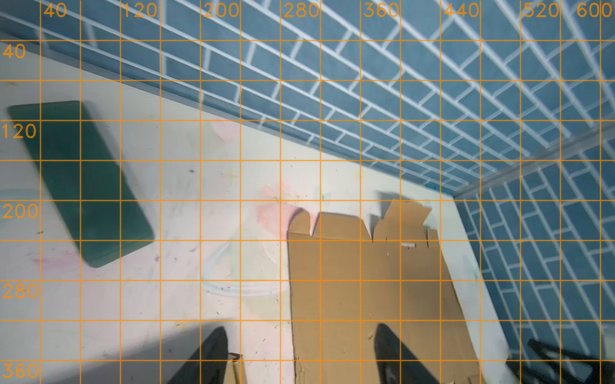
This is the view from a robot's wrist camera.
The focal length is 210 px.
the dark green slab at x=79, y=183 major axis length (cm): 19.9
